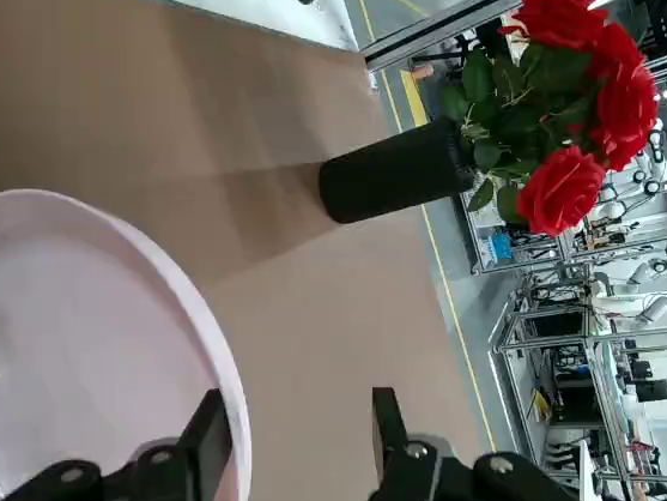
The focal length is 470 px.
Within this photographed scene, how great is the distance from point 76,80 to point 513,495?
0.401 metres

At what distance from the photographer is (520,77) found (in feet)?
1.647

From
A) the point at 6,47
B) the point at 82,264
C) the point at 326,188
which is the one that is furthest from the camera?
the point at 326,188

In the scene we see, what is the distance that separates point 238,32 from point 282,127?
0.122 meters

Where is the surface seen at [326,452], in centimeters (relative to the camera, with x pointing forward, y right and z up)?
(52.5, -0.8, -22.7)

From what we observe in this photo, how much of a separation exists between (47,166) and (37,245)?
0.583ft

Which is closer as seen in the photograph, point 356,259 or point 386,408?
point 386,408

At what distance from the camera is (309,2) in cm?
73.4

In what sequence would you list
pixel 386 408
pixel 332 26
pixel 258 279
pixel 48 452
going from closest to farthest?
pixel 386 408, pixel 48 452, pixel 258 279, pixel 332 26

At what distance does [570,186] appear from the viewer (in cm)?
46.5

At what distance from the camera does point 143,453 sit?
0.106 m

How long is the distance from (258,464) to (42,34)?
0.403 meters

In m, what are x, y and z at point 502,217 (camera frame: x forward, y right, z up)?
(0.529, 0.193, 0.038)

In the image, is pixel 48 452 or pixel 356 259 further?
pixel 356 259

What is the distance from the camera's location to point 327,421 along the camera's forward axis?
53.9cm

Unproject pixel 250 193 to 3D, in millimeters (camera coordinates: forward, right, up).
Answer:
(510, -91, 63)

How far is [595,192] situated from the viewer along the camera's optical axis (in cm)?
47.7

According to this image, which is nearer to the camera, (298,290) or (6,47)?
(6,47)

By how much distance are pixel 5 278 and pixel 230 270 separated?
0.268 meters

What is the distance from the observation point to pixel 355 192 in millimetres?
606

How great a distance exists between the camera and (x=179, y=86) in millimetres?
450

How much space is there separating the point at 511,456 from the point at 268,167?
48.2 cm

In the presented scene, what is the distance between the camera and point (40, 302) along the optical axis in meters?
0.194
